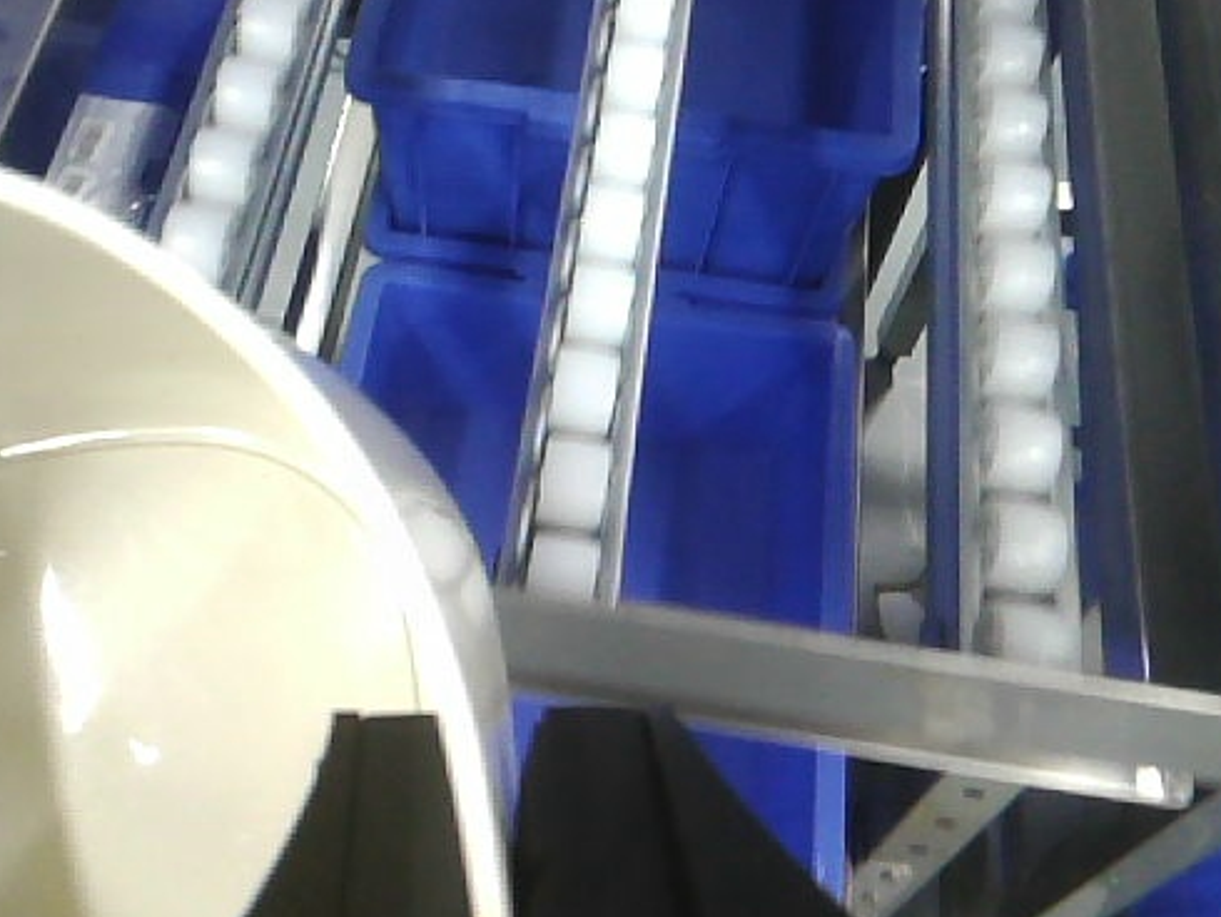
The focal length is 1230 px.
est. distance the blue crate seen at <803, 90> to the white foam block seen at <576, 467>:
51 centimetres
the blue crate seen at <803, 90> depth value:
82 centimetres
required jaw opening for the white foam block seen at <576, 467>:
2 centimetres
